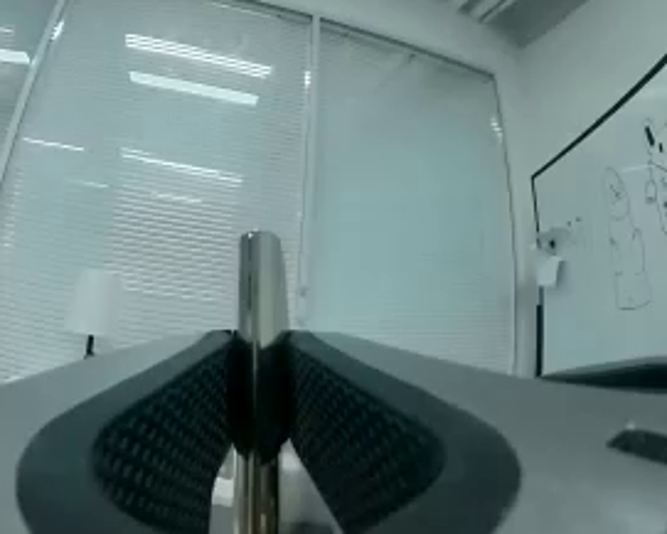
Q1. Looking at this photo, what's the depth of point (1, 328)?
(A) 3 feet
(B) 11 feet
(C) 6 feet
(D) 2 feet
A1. (A) 3 feet

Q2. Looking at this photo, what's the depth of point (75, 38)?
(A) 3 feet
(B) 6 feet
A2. (A) 3 feet

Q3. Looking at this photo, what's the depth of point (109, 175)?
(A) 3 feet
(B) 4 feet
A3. (B) 4 feet

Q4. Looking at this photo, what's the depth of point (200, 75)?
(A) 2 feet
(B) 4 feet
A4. (B) 4 feet

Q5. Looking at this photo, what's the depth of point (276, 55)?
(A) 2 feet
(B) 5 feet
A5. (B) 5 feet

